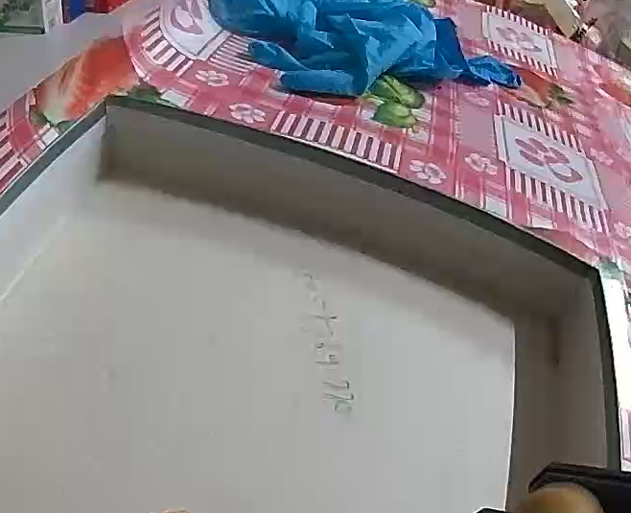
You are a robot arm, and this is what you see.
**The surface at (x=316, y=267) or the surface at (x=600, y=351): which one is nearer the camera? Tell me briefly.**
The closer one is the surface at (x=600, y=351).

**So how far away from us is the surface at (x=422, y=81) in this picture? Tell me briefly.**
Roughly 39.4 cm.

**Between the surface at (x=316, y=267) and the surface at (x=422, y=81), how far is it? Tell me briefly.**
That's roughly 22.4 cm.

**Can you tell me whether the surface at (x=267, y=155) or the surface at (x=434, y=78) is closer to the camera? Tell me briefly.**
Looks like the surface at (x=267, y=155).

**Can you tell me whether the surface at (x=602, y=503) or the surface at (x=467, y=267) is closer to the camera? Tell me briefly.**
The surface at (x=602, y=503) is the nearer one.

